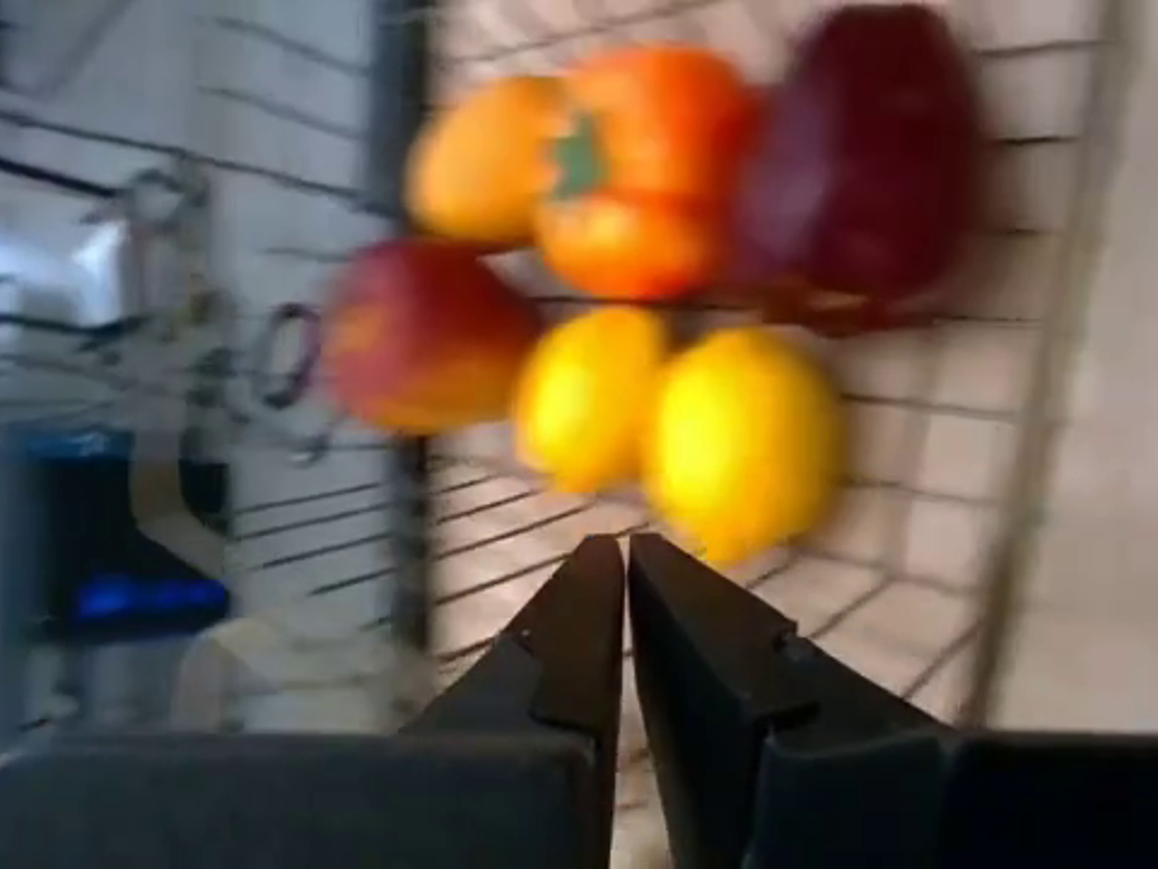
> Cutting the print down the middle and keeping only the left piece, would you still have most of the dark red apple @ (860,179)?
No.
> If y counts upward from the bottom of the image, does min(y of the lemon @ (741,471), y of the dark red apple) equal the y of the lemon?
Yes.
